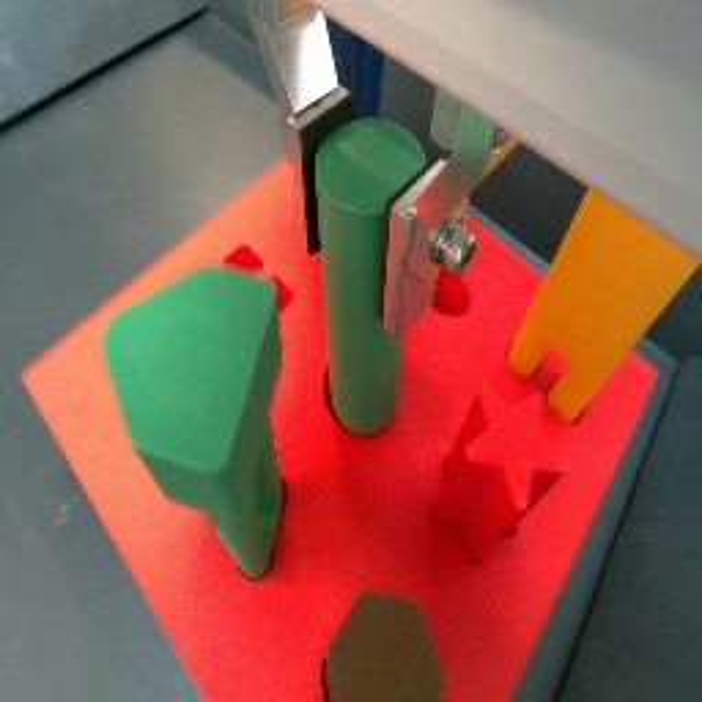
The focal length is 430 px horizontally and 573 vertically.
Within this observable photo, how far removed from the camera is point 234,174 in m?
0.35

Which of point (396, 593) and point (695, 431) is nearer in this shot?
point (396, 593)

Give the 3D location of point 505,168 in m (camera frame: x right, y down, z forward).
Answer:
(0.119, -0.100, 0.311)

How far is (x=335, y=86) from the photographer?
140mm

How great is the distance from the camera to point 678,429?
9.83 inches

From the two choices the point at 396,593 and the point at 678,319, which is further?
the point at 678,319

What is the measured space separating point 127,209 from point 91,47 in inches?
6.27

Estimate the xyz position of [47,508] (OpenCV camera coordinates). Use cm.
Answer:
(-16.1, 6.5, 23.1)

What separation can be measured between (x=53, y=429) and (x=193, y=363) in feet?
0.47

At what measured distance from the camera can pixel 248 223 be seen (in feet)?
0.84

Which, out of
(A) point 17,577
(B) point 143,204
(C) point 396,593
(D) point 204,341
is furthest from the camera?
(B) point 143,204

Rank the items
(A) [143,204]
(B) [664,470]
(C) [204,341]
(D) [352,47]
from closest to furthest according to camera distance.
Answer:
1. (C) [204,341]
2. (D) [352,47]
3. (B) [664,470]
4. (A) [143,204]

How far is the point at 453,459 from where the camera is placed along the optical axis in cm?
18.5

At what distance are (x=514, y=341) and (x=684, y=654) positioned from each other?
121mm

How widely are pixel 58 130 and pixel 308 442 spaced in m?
0.33

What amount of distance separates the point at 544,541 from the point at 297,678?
0.11 m

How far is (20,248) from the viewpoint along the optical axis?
0.31 meters

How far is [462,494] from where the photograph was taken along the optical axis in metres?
0.16

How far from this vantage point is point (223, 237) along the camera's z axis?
0.823ft

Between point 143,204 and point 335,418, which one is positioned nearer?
point 335,418

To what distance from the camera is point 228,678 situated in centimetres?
15.8

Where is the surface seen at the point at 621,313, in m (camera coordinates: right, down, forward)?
(0.107, -0.011, 0.164)

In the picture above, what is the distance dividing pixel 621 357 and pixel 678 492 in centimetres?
10.0
